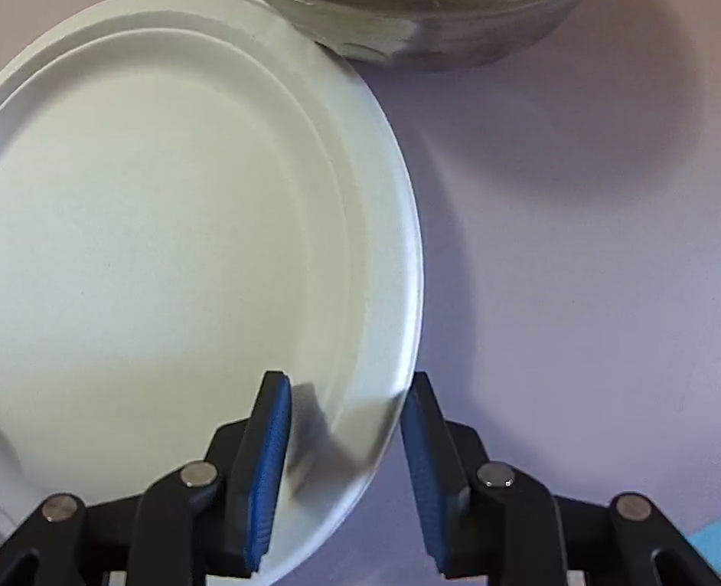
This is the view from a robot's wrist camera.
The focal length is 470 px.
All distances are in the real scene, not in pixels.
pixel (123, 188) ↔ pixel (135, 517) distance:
12 centimetres.
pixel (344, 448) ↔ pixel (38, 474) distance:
12 centimetres.
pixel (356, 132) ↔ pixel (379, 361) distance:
6 centimetres.
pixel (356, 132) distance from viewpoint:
12 centimetres.
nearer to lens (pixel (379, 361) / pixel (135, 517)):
Pixel (135, 517).
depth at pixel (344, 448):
12 centimetres.
